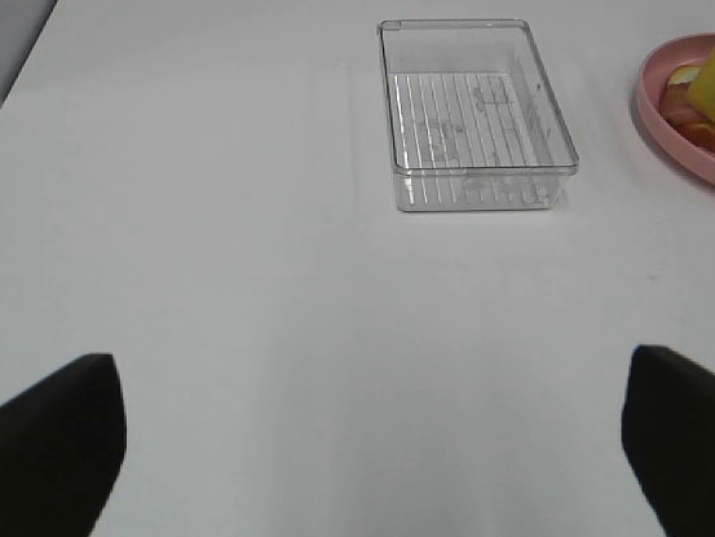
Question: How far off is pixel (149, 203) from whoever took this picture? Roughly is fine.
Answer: 0.48 m

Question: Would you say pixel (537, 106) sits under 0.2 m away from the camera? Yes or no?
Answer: no

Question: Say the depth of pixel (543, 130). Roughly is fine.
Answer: 0.50 m

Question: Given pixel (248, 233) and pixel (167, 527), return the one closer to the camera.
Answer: pixel (167, 527)

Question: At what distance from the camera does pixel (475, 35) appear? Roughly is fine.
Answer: 0.56 m

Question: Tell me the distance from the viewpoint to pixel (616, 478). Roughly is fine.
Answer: 0.37 m

